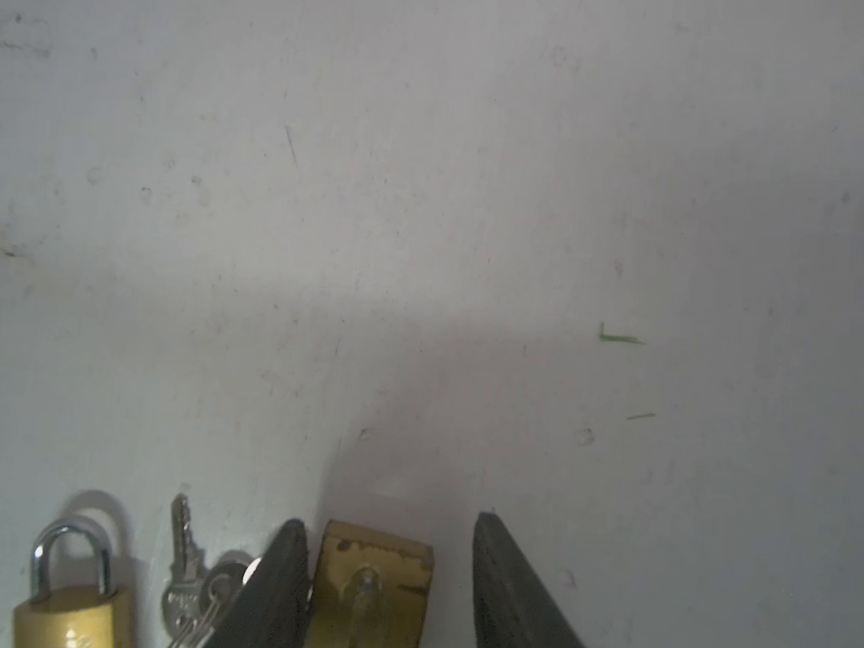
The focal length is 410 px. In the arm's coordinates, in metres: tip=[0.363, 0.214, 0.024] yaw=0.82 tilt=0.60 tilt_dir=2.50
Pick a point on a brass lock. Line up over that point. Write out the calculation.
Brass lock: pixel (374, 589)
Going straight down, the gripper lands at: (378, 551)
Error right in the image ≈ 0.000 m
Error up in the image ≈ -0.007 m
Image right, in the arm's axes = (cos(yaw), sin(yaw)) = (cos(0.82), sin(0.82)) = (0.682, 0.731)
Image up, in the arm's axes = (-sin(yaw), cos(yaw)) = (-0.731, 0.682)
Move = error right × image right + error up × image up = 0.000 × (0.682, 0.731) + (-0.007) × (-0.731, 0.682) = (0.005, -0.005) m
Target = tip + move = (0.363, 0.214) + (0.005, -0.005) = (0.368, 0.209) m
Distance to move = √(0.005² + (-0.005)²) = 0.007 m
Lined up to begin with (within 0.02 m)? 0.007 < 0.02, so yes
